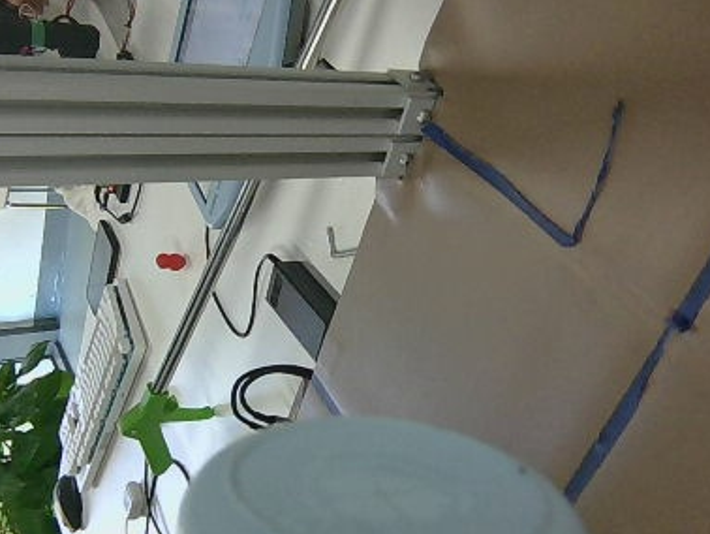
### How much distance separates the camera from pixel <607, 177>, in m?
0.463 meters

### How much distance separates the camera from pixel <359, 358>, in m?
0.657 meters

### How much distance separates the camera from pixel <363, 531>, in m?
0.109 meters

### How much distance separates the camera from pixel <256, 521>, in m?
0.107 meters

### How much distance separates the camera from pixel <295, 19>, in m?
0.795 meters

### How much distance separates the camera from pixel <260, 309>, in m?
0.928 meters

